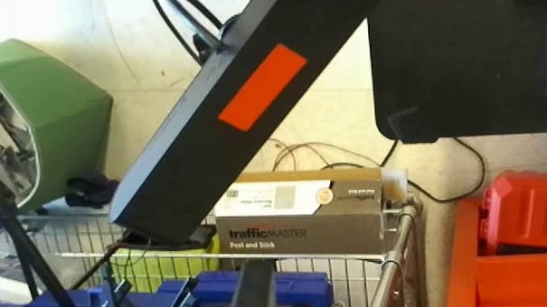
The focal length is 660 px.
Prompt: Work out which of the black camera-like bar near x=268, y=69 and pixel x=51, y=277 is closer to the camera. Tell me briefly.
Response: The black camera-like bar near x=268, y=69, by the look of it.

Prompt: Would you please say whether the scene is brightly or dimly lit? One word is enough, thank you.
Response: Brightly

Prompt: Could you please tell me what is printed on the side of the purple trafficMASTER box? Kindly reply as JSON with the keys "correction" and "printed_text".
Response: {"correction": "The trafficMASTER box is not purple; it is brown and grey.", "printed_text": "Peel and Stick"}

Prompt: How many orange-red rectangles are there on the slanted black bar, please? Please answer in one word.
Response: One

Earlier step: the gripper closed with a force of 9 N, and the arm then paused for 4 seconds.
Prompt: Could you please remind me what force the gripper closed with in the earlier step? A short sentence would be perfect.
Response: The gripper closed with a force of 9 N.

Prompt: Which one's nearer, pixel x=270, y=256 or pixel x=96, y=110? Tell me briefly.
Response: Pixel x=270, y=256 is closest.

